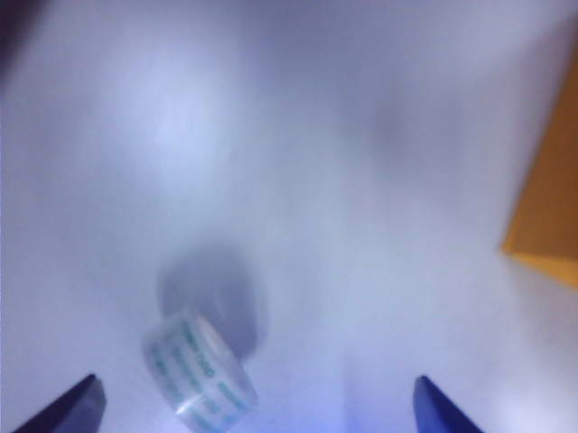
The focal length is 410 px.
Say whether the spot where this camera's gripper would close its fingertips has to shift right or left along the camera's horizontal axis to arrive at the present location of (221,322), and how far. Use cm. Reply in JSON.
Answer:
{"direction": "left", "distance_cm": 2.3}

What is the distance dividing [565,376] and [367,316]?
0.11 meters

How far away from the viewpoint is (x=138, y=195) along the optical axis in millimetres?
173

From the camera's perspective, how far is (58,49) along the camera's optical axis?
16.8cm

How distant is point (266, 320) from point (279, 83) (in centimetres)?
10.7

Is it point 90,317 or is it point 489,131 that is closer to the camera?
point 90,317

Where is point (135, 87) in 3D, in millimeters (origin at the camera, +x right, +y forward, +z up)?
(-68, 174, 55)

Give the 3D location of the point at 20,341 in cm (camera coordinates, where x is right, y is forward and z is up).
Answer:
(-11.0, 16.3, -4.9)

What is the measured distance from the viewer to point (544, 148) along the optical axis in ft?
0.67

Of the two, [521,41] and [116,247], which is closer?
[116,247]

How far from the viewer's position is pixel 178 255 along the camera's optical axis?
175mm

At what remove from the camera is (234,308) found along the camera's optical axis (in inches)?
7.08

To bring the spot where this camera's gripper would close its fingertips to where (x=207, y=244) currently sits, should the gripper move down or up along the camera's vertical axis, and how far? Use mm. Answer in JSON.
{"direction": "up", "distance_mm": 26}

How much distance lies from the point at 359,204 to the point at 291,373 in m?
0.08

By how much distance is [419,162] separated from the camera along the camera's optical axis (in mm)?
198

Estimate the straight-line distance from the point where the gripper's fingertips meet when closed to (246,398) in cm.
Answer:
6.8

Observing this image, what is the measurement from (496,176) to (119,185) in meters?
0.18

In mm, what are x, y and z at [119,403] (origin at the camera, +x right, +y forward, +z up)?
(-73, 170, -77)

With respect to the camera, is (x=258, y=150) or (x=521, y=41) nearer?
(x=258, y=150)

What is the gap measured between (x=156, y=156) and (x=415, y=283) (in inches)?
5.19

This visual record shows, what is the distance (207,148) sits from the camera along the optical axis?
179 millimetres

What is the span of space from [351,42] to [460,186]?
3.41 inches

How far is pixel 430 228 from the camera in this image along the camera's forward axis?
19.9cm

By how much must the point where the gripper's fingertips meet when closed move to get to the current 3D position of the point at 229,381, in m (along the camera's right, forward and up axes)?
(-0.015, 0.051, -0.020)

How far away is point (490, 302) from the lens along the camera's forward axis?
0.670 feet
